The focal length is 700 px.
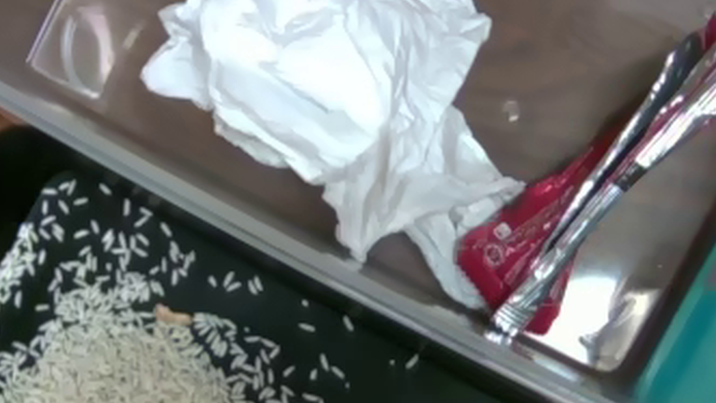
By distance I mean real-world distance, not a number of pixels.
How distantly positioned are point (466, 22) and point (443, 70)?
0.030 metres

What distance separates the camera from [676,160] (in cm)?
28.6

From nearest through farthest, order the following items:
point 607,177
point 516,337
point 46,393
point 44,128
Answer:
point 44,128
point 607,177
point 516,337
point 46,393

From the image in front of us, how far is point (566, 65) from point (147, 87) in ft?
0.587

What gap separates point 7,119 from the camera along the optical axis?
1.050 feet

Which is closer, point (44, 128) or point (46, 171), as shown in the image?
point (44, 128)

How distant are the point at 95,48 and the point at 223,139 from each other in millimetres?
73

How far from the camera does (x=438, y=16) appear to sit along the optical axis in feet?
0.909

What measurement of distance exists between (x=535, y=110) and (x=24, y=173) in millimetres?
218

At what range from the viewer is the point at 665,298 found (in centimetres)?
27.7

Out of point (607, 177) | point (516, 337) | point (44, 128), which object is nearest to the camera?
point (44, 128)

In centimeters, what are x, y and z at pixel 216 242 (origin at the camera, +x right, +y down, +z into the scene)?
(-6.0, 1.8, 29.7)

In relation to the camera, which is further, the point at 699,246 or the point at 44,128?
the point at 699,246

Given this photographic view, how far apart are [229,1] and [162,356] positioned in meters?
0.148

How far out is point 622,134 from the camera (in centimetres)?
24.7

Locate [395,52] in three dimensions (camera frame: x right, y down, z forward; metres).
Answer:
(0.014, -0.054, 0.264)

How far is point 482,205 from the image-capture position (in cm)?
27.3

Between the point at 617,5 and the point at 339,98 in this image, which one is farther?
the point at 617,5

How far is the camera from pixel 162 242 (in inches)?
11.77

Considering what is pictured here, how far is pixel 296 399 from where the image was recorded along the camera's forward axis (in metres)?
0.282

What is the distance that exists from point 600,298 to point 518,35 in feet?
0.372

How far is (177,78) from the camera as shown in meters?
0.302

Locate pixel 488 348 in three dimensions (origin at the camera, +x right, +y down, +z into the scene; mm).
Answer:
(36, 41, 193)
